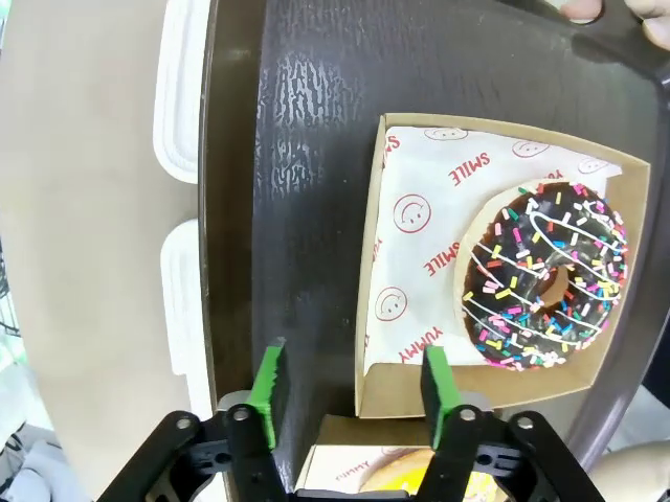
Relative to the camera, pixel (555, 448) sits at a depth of 0.084 metres.
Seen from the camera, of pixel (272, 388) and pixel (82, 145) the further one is pixel (82, 145).
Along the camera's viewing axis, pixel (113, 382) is 0.429 metres out.
